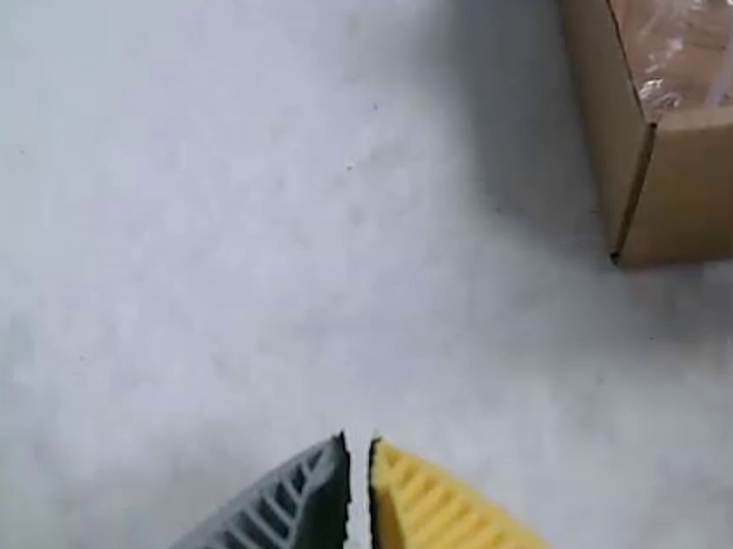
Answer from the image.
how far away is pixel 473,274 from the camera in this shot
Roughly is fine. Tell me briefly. 0.20 m.
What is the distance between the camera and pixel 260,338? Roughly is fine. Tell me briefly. Approximately 0.20 m.
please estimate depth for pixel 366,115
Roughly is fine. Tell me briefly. Maybe 0.24 m.
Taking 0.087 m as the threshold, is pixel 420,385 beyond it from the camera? yes
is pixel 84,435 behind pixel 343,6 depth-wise no
